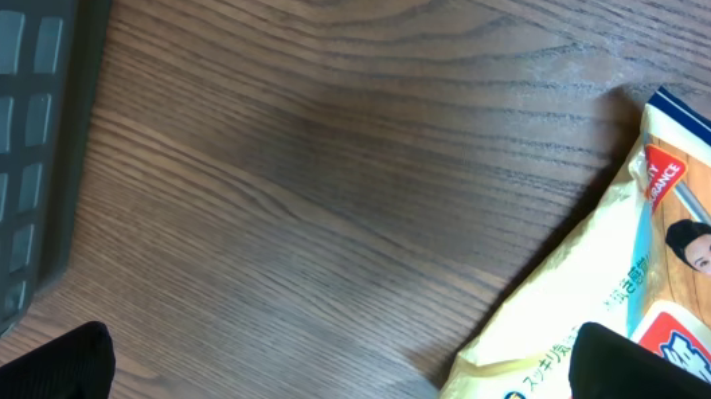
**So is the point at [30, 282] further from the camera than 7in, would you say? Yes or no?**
yes

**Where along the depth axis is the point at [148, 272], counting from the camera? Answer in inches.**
~10.9in

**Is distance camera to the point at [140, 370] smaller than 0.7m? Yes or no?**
yes

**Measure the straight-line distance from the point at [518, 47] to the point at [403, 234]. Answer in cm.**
~10.9cm

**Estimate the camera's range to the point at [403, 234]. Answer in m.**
~0.240m

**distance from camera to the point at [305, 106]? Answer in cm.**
~23.2cm

